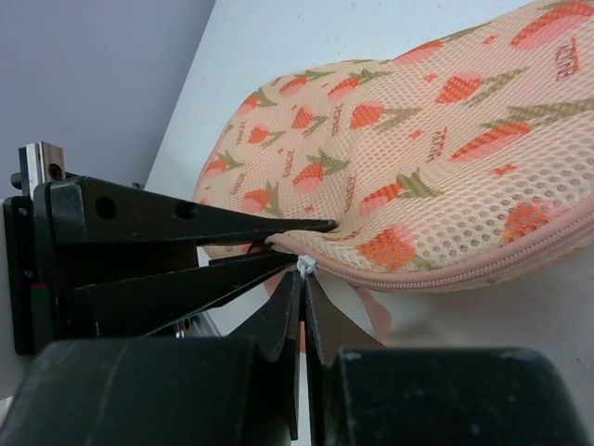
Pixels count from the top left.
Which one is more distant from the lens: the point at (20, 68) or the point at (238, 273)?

I think the point at (20, 68).

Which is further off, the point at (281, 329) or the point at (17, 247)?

The point at (17, 247) is further.

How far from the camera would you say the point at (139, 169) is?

Roughly 0.683 meters.

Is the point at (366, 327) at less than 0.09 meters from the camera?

no

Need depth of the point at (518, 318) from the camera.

Approximately 0.174 meters.

